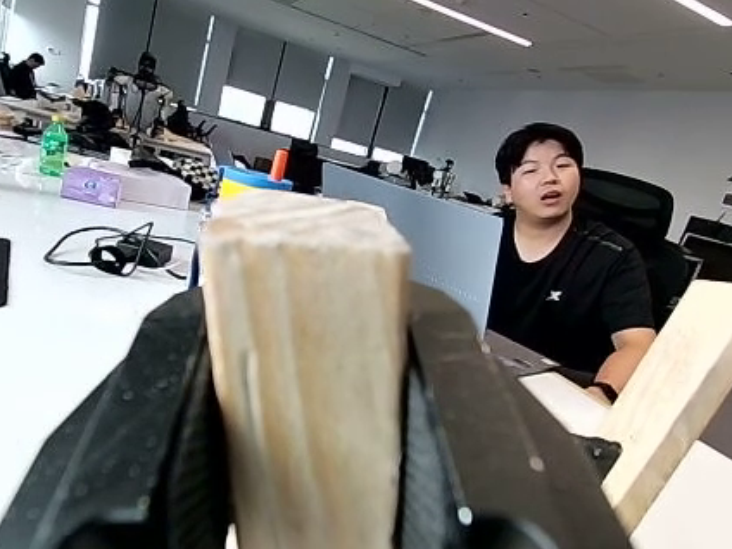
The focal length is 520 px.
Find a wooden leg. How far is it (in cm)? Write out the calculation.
Position in the image: (304, 273)
Edges: (223, 411), (399, 411)
Span in the image = 399 - 223 = 176 px
Physical span ≈ 2.2 cm
Depth = focal length × physical span / span in the image = 520 × 2.2 / 176 = 6.5 cm
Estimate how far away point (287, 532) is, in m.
0.071
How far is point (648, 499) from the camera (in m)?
0.228
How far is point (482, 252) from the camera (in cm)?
63.0
